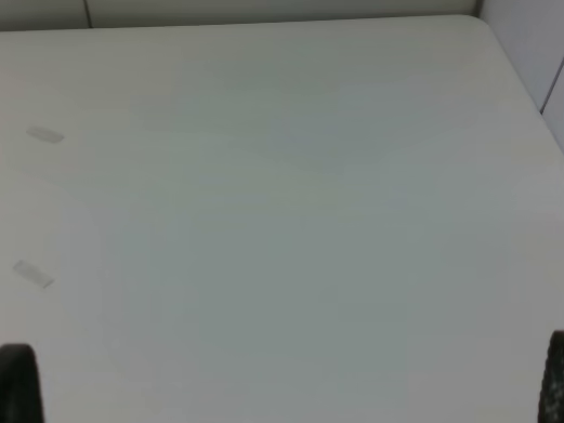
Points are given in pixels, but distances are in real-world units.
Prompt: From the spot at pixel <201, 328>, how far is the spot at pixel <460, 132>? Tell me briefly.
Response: About 29.0 cm apart.

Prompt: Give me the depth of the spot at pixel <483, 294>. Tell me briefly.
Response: Looks like 45.1 cm.

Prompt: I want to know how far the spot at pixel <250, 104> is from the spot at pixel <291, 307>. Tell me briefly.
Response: Estimated: 22.0 cm.

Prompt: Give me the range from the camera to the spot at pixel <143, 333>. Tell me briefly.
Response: 41.8 cm.

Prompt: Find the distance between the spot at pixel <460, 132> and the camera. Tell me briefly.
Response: It's 57.0 cm away.

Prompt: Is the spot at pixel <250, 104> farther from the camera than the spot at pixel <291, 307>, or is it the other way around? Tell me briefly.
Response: The spot at pixel <250, 104> is further away.

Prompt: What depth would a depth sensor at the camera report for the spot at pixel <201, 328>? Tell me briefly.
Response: Estimated at 42.2 cm.

